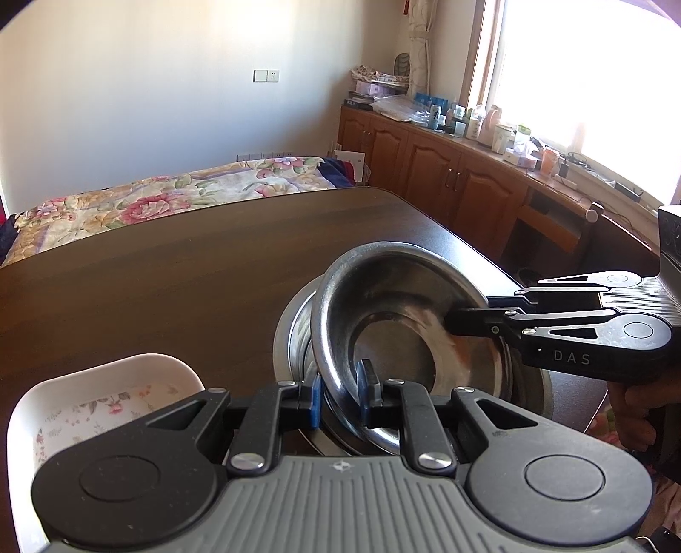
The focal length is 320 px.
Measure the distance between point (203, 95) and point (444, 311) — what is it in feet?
6.807

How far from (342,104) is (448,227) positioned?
1.309 m

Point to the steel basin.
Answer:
(293, 336)

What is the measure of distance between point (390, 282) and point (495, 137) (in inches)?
61.59

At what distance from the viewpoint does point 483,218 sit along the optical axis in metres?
1.337

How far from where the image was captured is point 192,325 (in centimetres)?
24.1

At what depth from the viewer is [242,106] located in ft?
5.698

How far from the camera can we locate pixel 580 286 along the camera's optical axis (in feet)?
0.580

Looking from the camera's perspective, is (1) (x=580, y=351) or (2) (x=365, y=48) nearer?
(1) (x=580, y=351)

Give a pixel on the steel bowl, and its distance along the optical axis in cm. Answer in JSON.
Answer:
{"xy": [395, 323], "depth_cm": 20.7}

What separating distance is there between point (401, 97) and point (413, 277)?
82.38 inches

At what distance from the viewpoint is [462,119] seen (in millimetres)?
1557

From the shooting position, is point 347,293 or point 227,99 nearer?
point 347,293

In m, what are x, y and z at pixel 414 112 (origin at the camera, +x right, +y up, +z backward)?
(0.427, 1.096, -1.639)

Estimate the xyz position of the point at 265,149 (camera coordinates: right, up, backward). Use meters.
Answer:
(-0.545, 1.018, -2.016)

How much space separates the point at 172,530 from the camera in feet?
0.118

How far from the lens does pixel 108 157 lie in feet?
4.724

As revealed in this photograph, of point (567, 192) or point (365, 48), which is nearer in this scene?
point (567, 192)

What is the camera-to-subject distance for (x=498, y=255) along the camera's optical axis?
131.9 centimetres
